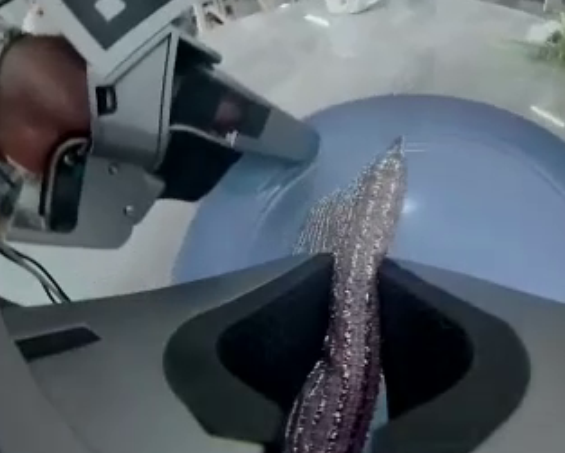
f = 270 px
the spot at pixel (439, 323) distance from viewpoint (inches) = 3
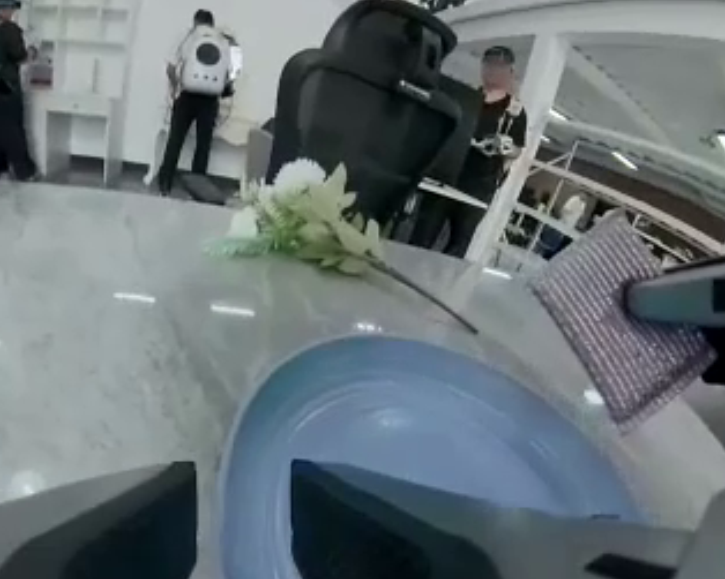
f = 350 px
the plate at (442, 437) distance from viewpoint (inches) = 9
